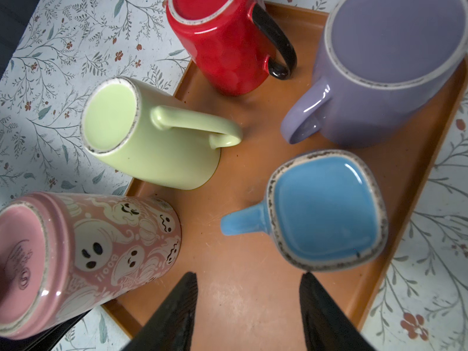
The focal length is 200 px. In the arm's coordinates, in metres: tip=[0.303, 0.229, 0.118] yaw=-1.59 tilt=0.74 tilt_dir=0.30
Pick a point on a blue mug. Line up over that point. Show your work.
Blue mug: at (324, 212)
Spot straight below the gripper: (277, 250)
Offset right in the picture ≈ 0.038 m
Offset up in the picture ≈ 0.031 m
Picture right, in the arm's axes = (cos(yaw), sin(yaw)) = (cos(-1.59), sin(-1.59)) = (-0.019, -1.000)
Picture up, in the arm's axes = (-sin(yaw), cos(yaw)) = (1.000, -0.019)
Move = offset right × picture right + offset up × picture up = 0.038 × (-0.019, -1.000) + 0.031 × (1.000, -0.019) = (0.030, -0.039) m
Target = tip + move = (0.303, 0.229) + (0.030, -0.039) = (0.333, 0.190) m
Distance to move = √(0.030² + (-0.039)²) = 0.049 m
Lined up before moving (within 0.02 m)? 0.049 ≥ 0.02, so no
